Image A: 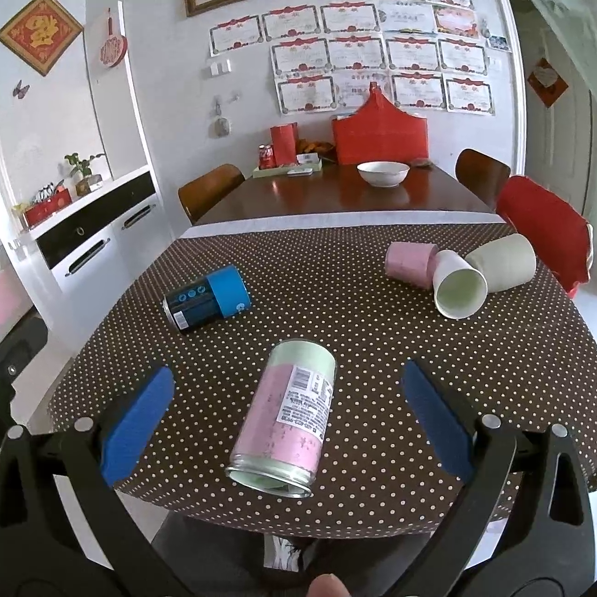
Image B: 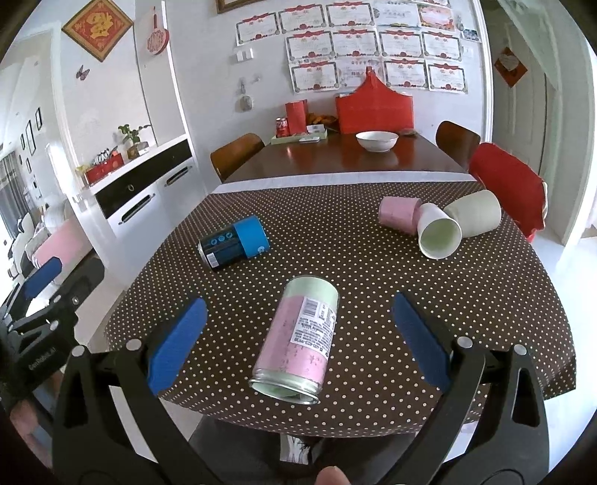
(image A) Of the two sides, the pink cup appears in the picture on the right.
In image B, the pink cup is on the right.
